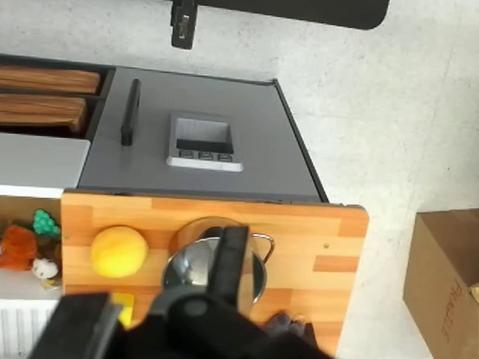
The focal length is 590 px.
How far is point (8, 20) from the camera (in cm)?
111.7
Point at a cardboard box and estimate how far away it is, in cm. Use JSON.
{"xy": [472, 251], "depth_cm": 137.0}
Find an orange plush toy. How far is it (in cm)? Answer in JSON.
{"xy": [17, 245], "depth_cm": 77.4}
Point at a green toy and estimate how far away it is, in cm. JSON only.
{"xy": [45, 227], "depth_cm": 79.2}
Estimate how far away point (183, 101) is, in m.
1.05
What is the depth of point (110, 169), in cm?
78.0
